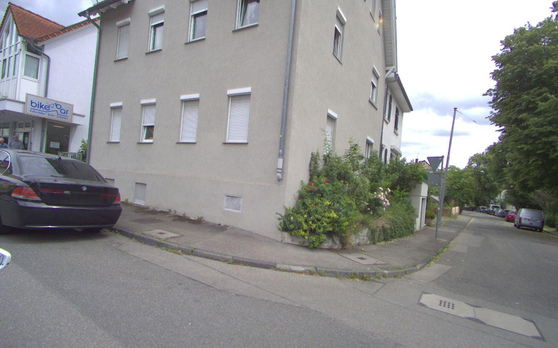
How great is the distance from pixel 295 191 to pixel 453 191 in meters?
48.1

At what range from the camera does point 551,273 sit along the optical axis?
7.73m

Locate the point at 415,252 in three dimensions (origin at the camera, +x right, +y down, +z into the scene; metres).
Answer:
(3.97, 2.00, 8.41)

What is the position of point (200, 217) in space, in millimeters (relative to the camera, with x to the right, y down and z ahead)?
(-2237, 959, 7988)

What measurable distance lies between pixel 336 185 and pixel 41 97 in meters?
14.8

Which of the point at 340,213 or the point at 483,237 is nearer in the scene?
the point at 340,213

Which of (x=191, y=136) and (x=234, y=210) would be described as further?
(x=191, y=136)

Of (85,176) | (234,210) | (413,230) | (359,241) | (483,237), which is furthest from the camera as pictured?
(483,237)

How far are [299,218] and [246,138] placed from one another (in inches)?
97.8

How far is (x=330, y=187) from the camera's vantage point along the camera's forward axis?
7.28 m

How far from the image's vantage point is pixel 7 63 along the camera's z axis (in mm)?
14960

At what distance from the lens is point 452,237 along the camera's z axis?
13.8 metres

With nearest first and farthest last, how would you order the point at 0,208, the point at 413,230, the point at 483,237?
the point at 0,208
the point at 413,230
the point at 483,237

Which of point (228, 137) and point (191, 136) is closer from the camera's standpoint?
point (228, 137)

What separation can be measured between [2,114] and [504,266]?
870 inches

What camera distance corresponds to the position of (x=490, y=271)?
7.30m

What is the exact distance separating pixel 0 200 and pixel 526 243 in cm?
1958

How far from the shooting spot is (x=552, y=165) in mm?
21381

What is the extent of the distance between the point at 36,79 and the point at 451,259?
20.0 m

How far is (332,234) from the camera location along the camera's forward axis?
23.0ft

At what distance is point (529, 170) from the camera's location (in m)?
23.8

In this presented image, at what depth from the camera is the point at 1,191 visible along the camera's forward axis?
15.1 ft

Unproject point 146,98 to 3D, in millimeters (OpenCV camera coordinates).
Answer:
(-4465, -2678, 9578)
